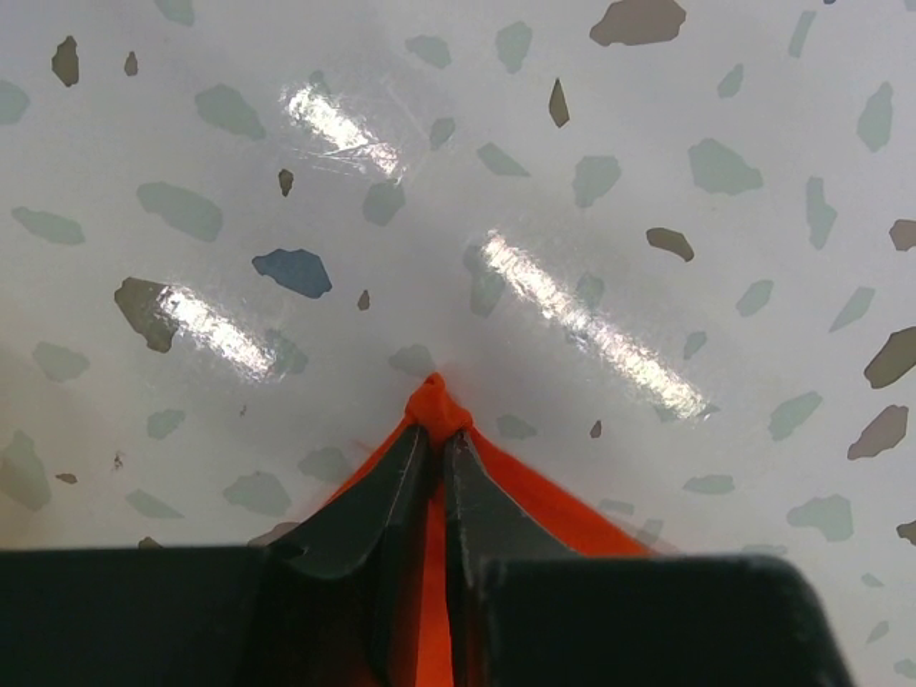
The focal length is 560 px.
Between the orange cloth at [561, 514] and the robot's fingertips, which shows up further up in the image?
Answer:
The robot's fingertips.
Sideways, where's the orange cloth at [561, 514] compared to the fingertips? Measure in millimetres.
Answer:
35 mm to the right.
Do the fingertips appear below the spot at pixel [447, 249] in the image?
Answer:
Yes.
